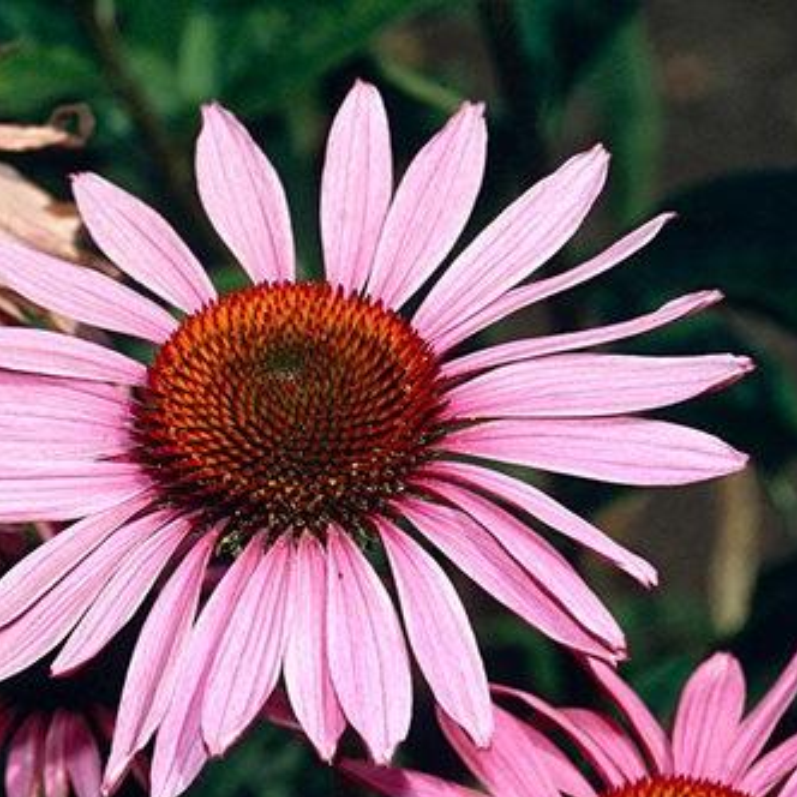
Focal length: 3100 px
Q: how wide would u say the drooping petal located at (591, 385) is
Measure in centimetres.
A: 0.6
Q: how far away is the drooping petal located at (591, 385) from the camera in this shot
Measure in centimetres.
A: 32.4
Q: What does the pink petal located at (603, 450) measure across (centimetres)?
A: 0.6
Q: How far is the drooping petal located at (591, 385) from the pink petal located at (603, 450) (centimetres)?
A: 0.8
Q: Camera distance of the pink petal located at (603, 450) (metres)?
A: 0.319
